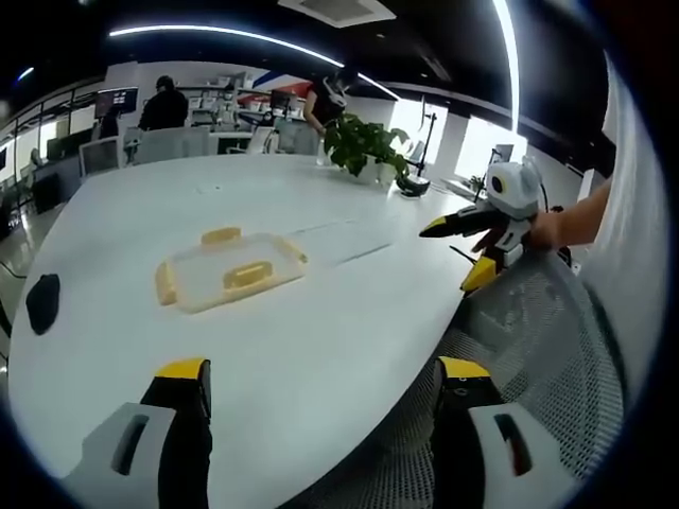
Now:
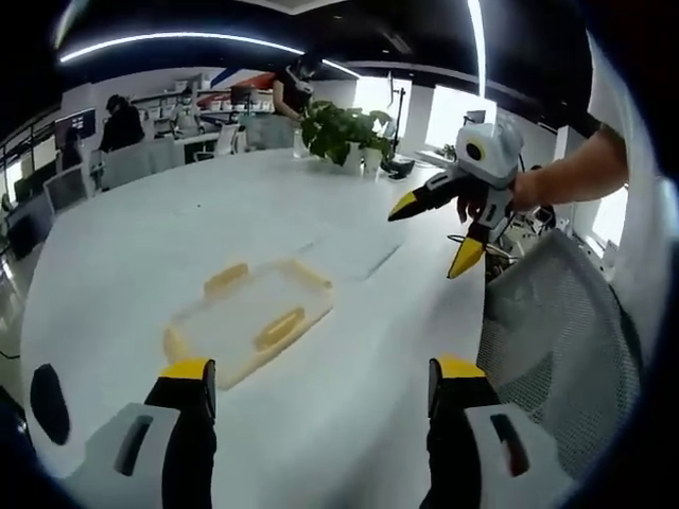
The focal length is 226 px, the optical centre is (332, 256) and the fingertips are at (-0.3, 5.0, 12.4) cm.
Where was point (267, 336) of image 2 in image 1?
[235, 276]
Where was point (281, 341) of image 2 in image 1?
[247, 286]
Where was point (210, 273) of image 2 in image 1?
[209, 230]
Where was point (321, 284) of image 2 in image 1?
[297, 256]
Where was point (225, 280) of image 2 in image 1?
[220, 237]
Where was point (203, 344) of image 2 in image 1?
[186, 277]
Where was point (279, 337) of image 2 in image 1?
[247, 282]
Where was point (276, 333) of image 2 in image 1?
[243, 276]
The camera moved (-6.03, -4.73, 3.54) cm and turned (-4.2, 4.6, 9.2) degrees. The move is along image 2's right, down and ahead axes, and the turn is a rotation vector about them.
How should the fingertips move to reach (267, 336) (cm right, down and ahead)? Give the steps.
Same point in image 1: (235, 276)
Lens distortion: small
With the camera's turn undone = (235, 276) rotated by (4.2, -4.6, -9.2) degrees = (217, 277)
Shift in y = 277 - 336 = -59 px
Pixels from centre = 277 - 256 = 21 px
Depth = (focal length × move down - pixels from centre × move ahead) / shift = (226 × (-4.73) - 21 × 3.54) / (-59) = (-1068.98 - 74.34) / (-59) = -1143.32 / (-59) = 19.4 cm
Right of the camera ≈ -5.9 cm
Down from the camera ≈ 7.4 cm
Offset = (right, down, depth) - fingertips = (-5.9, 7.4, 19.4) - (-0.3, 5.0, 12.4) = (-5.6, 2.4, 7.0) cm
Is that point where the fingertips would close? no
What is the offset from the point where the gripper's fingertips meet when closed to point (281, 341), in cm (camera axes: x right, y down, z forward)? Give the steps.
Same point in image 1: (247, 286)
Lens distortion: small
With the camera's turn undone = (247, 286) rotated by (4.2, -4.6, -9.2) degrees = (231, 285)
Shift in y = 285 - 341 = -56 px
Pixels from centre = 285 - 256 = 29 px
Depth = (focal length × move down - pixels from centre × move ahead) / shift = (226 × (-4.73) - 29 × 3.54) / (-56) = (-1068.98 - 102.66) / (-56) = -1171.64 / (-56) = 20.9 cm
Right of the camera ≈ -5.0 cm
Down from the camera ≈ 8.5 cm
Offset = (right, down, depth) - fingertips = (-5.0, 8.5, 20.9) - (-0.3, 5.0, 12.4) = (-4.7, 3.5, 8.5) cm
Is that point where the fingertips would close? no
